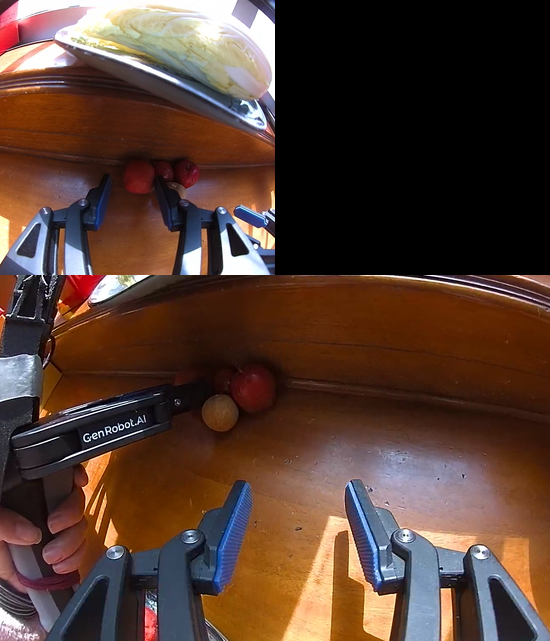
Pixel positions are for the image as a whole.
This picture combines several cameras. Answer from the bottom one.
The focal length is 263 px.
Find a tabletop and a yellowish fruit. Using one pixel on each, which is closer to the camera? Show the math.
Tabletop: at (385, 466), depth ≈ 14.8 cm
Yellowish fruit: at (219, 411), depth ≈ 17.1 cm
Depths: 14.8 < 17.1
Closer to the camera: tabletop
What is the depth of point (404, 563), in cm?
7.0
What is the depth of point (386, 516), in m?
0.094
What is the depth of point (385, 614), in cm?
10.3
